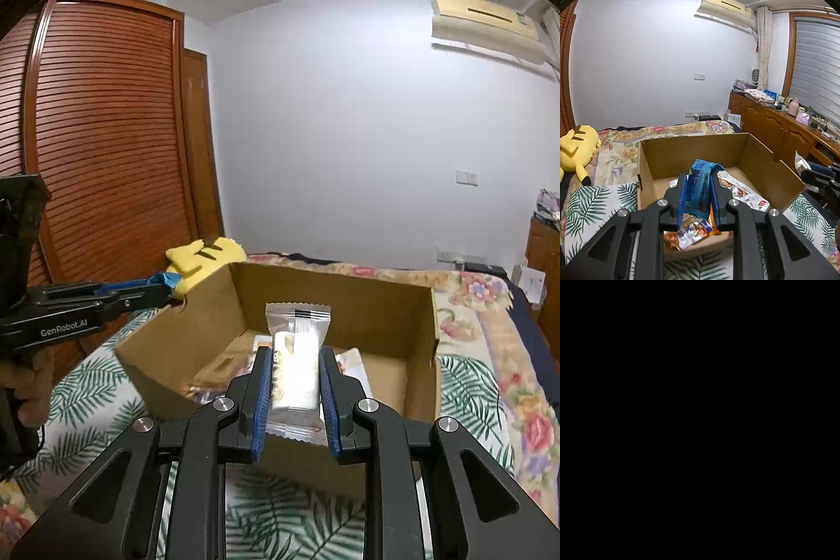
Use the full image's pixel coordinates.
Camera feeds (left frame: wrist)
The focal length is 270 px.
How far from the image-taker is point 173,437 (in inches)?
2.60

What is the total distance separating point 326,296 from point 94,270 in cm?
78.2

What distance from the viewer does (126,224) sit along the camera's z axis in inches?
33.10

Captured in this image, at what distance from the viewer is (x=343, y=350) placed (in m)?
0.385

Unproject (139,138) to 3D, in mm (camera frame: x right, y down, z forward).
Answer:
(-548, -544, 809)

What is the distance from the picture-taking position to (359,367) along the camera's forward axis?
1.059 ft

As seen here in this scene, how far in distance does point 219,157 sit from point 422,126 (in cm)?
160.3

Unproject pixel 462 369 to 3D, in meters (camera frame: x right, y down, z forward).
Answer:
(0.265, 0.131, 0.303)

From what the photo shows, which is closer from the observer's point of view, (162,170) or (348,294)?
(348,294)

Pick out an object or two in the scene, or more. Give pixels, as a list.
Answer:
- clear wrapped snack (296, 358)

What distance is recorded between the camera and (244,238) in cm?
232.2

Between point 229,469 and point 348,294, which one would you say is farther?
point 348,294

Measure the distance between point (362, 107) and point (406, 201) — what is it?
2.415 feet

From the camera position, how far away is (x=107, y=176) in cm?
72.3

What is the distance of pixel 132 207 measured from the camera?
2.815 feet

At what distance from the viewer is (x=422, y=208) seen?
5.328ft

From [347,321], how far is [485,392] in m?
0.233

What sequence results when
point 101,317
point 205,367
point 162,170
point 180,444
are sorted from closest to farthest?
point 180,444, point 101,317, point 205,367, point 162,170
